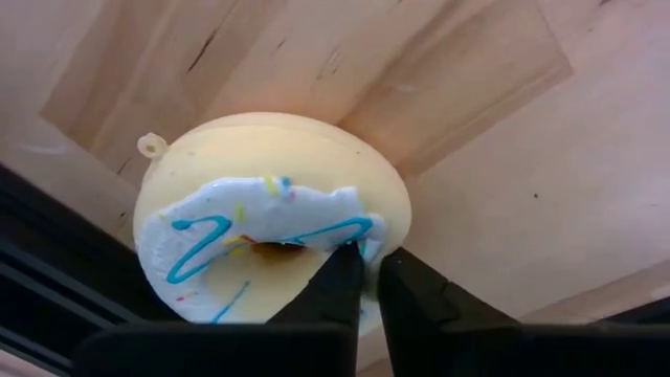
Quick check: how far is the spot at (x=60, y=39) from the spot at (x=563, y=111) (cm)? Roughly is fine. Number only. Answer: 13
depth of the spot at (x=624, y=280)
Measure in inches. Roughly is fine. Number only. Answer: 5
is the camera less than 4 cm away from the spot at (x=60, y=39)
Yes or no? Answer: No.
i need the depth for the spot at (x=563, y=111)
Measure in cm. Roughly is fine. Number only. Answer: 8
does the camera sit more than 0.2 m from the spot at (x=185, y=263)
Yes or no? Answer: No.
